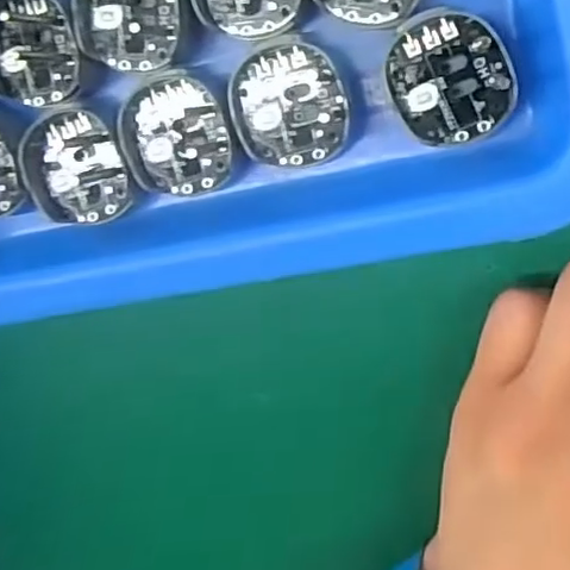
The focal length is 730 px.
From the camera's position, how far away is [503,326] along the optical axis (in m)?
0.203

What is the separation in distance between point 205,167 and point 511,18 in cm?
7.3

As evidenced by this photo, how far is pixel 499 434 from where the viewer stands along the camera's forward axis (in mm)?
199

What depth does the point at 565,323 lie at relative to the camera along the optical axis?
18.8 centimetres

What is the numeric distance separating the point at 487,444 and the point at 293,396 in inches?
13.07

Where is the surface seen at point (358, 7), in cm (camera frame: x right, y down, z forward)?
(1.5, -5.8, 14.5)

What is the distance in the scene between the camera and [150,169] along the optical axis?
0.164 metres

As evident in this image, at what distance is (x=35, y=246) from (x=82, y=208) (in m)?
0.016

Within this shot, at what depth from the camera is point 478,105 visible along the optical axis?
0.475 ft

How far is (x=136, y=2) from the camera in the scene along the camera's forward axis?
0.156 meters

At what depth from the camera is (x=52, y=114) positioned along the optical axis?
16.7 cm

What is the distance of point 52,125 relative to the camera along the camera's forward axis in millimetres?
168

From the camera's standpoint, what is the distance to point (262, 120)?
15.5cm

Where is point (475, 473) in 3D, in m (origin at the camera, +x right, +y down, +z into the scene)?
(0.051, 0.049, 0.205)

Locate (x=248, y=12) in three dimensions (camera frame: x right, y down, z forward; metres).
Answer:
(-0.008, -0.059, 0.151)
